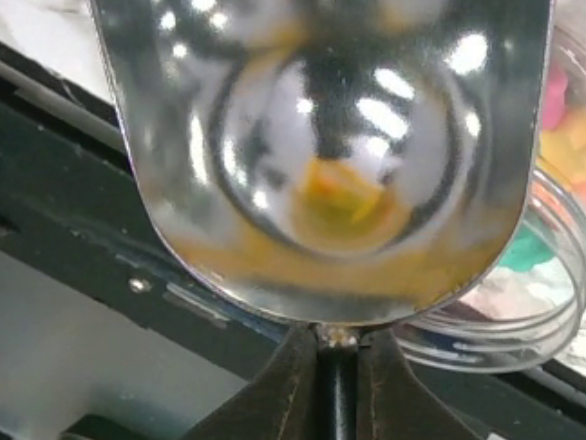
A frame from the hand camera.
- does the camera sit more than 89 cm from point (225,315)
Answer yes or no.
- No
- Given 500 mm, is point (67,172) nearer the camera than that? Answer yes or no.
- Yes
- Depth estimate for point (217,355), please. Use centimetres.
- Its depth is about 40.7 cm.
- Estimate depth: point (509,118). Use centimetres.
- 11.6 cm, roughly.
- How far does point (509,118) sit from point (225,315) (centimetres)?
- I get 26.9 cm.
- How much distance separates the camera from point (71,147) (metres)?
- Maybe 0.318 m.
